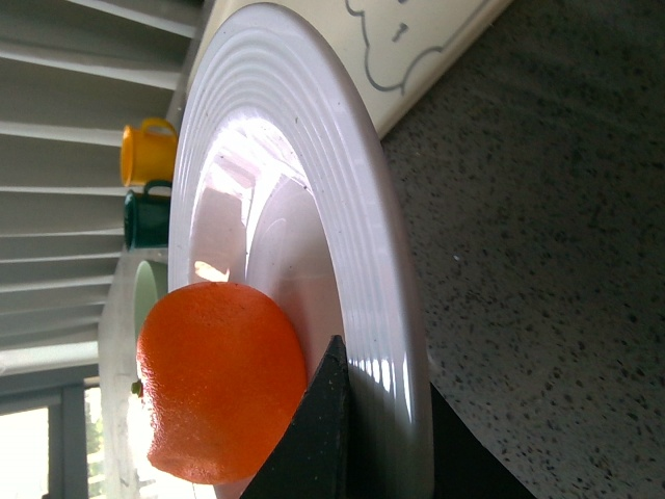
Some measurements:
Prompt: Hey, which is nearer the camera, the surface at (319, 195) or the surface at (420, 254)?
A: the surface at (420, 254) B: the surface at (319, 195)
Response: B

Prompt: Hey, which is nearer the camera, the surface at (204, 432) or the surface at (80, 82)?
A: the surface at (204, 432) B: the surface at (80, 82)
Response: A

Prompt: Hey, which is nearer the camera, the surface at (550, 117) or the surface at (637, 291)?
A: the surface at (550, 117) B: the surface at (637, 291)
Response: B

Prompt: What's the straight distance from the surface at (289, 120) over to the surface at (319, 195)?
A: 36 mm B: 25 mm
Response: B

